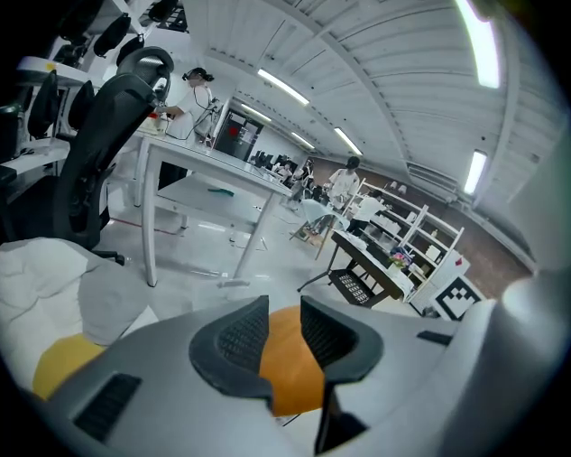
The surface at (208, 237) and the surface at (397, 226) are 388 centimeters apart.
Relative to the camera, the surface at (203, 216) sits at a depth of 53 centimeters.
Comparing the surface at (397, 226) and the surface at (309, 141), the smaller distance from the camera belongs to the surface at (397, 226).
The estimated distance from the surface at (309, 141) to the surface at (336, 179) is 382 centimeters.
